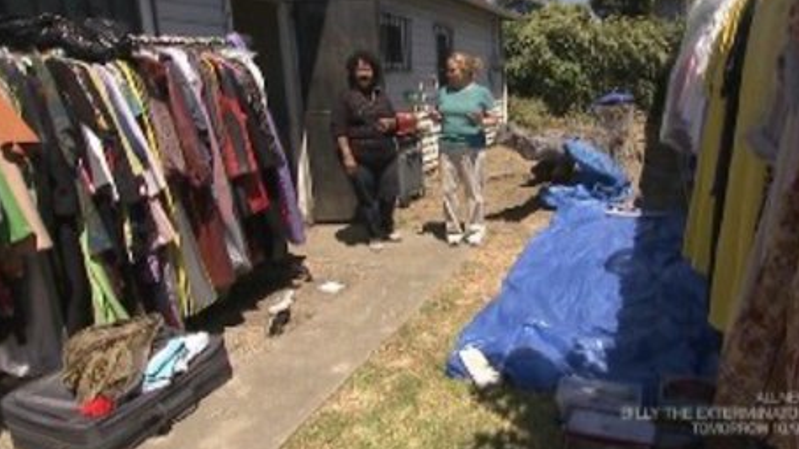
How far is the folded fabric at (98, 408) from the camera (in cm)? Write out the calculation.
Edge pixels: (81, 413), (114, 401)
Physical span: about 16.6 cm
Span in pixels = sqrt((114 - 81)^2 + (413 - 401)^2) = 35 px
Focal length: about 690 px
Distance = focal length * physical span / span in pixels = 690 * 16.6 / 35 = 327.3 cm
